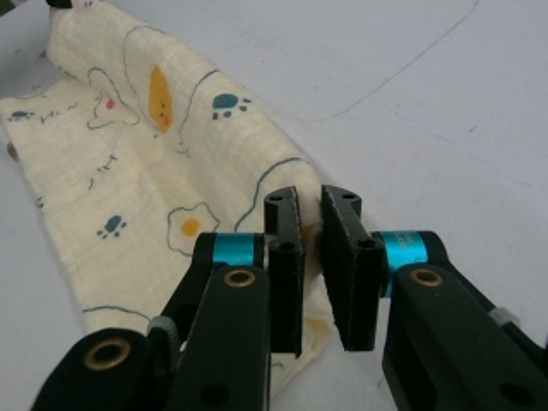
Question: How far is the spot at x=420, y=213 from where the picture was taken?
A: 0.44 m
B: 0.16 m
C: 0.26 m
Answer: B

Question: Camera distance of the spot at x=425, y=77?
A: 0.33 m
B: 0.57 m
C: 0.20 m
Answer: C

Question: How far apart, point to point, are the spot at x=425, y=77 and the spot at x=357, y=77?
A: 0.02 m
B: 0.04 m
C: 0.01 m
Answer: B

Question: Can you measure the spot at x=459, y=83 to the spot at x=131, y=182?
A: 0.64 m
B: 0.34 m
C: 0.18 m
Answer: C

